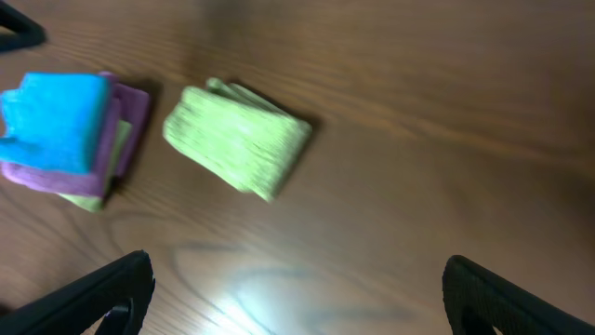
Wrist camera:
From where the camera sits, does the surface at <32, 282> lie nearer than the surface at <138, 32>? (yes/no) Answer: yes
Give the depth of the surface at <273, 115> relative to the camera. Answer: 32.9 cm
Is the surface at <276, 109> more distant from the camera than 20 cm? (yes/no) Answer: yes
Find the distance between the surface at <276, 109> and the surface at <32, 282>. Answer: 41.7 cm
Ranking the surface at <30, 169> and the surface at <510, 250> by distance from the camera, which comes out farther? Answer: the surface at <30, 169>
At what distance from the camera does the surface at <301, 288> appear? Answer: 32.8 cm
Estimate the true distance between the surface at <273, 115> and the surface at <510, 250>. Answer: 27.2 cm
